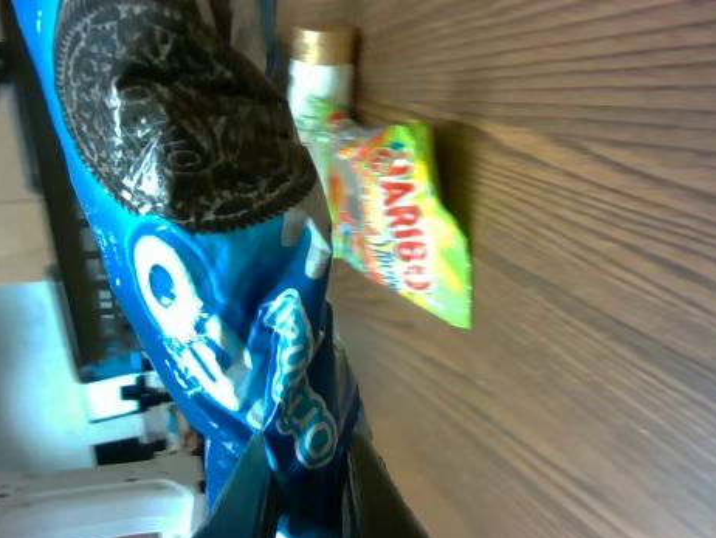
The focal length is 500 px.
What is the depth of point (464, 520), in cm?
36.7
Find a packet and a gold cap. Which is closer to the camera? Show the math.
Packet: at (399, 239), depth: about 34.4 cm
Gold cap: at (323, 44), depth: about 39.6 cm
Compare the depths: 34.4 < 39.6
Answer: packet
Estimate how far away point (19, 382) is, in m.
2.91
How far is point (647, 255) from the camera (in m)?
0.21
